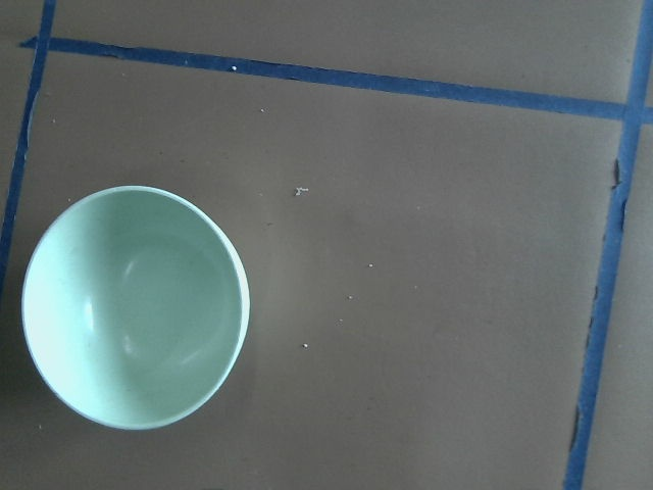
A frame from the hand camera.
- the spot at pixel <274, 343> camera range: 31 centimetres.
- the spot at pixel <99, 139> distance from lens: 33 centimetres.
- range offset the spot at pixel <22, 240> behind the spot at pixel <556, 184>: 5 centimetres.
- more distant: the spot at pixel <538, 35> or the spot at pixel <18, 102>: The spot at pixel <18, 102>.
